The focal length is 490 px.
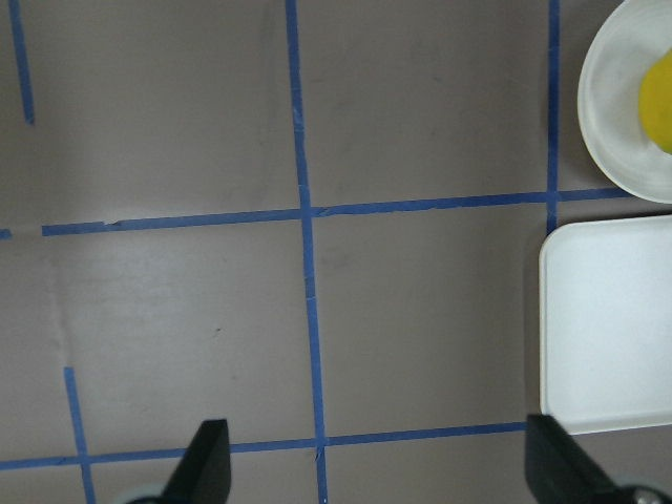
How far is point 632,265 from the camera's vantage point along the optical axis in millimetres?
486

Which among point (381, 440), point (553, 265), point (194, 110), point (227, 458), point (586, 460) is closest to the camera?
point (586, 460)

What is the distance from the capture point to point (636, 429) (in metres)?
0.520

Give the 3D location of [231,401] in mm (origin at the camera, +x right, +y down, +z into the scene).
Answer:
(-109, 153, 501)

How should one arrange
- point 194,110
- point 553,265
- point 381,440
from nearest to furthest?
point 194,110 → point 553,265 → point 381,440

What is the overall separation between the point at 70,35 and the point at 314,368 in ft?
1.258

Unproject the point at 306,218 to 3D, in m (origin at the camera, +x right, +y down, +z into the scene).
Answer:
(-0.031, -0.032, 0.469)

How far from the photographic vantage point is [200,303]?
481 mm

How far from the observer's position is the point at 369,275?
0.482 m

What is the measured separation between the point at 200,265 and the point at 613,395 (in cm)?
44.7

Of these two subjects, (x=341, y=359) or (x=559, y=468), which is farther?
(x=341, y=359)

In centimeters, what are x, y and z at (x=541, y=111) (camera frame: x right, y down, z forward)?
(19.1, -13.2, 45.8)

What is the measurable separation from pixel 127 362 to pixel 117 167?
0.193 m

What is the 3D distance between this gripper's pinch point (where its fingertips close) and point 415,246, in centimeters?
33.0

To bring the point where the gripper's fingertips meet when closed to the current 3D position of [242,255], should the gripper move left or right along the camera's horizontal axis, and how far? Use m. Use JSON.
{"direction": "left", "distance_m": 0.105}

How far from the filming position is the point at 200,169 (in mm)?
458

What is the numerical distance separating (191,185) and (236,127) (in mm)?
69

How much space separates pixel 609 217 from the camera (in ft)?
1.570

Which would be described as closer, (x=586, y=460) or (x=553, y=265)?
(x=586, y=460)

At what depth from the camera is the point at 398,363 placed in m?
0.499

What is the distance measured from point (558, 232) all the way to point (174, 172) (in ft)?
1.218

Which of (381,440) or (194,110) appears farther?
(381,440)

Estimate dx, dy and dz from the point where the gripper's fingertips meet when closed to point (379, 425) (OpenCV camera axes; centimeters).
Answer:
(3.1, 12.4, 35.1)

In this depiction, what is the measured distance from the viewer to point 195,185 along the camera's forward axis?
460 mm

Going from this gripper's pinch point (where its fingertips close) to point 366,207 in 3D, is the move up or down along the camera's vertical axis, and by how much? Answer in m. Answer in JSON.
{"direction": "up", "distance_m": 0.101}

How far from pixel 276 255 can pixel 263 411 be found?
16.4cm

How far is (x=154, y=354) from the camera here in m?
0.489
